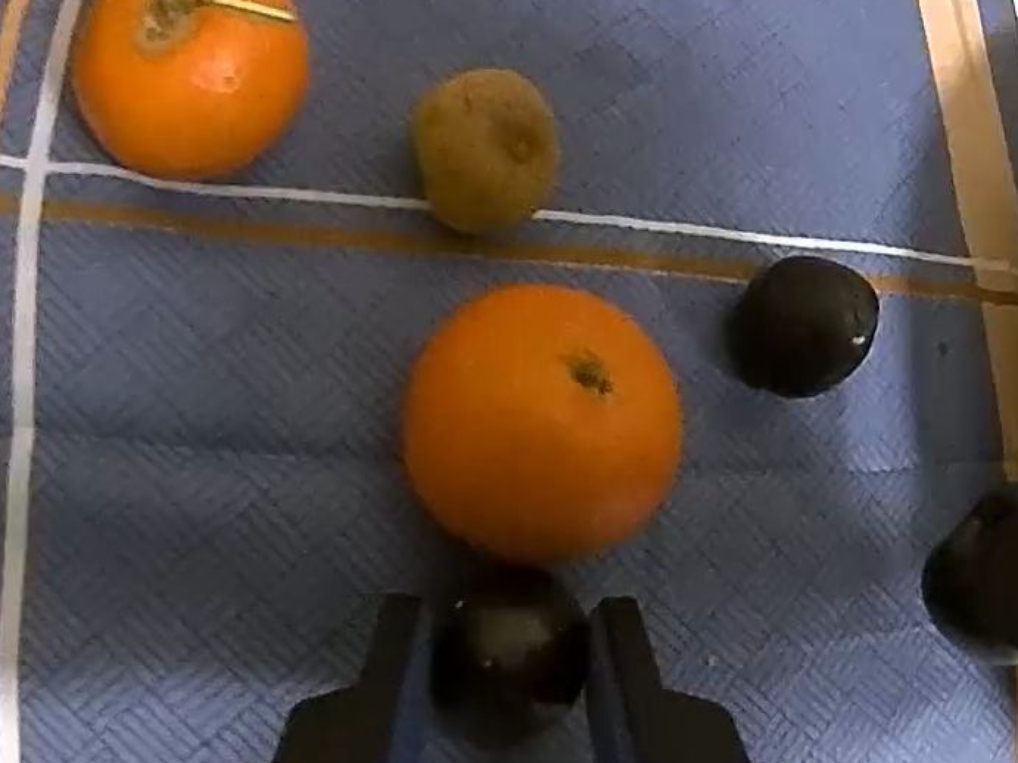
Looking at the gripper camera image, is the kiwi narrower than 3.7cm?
yes
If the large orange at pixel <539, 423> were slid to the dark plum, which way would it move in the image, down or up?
down
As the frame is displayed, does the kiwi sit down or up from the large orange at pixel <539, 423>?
up
